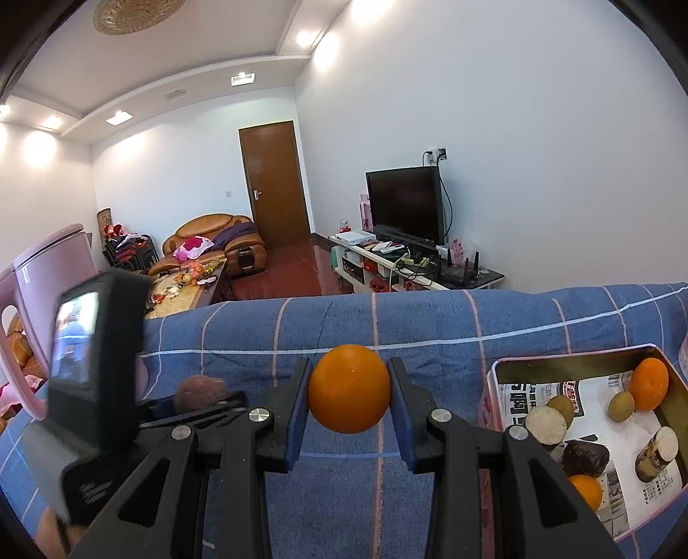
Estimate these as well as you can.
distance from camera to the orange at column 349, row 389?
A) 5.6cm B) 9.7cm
B)
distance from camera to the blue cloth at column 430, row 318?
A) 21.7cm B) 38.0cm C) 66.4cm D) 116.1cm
A)
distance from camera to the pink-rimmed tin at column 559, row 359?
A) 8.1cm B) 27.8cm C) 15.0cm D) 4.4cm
C)
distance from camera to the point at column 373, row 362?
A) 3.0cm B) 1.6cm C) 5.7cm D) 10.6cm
D)
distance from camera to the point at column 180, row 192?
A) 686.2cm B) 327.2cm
B)
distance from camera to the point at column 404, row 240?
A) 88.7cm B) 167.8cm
B)
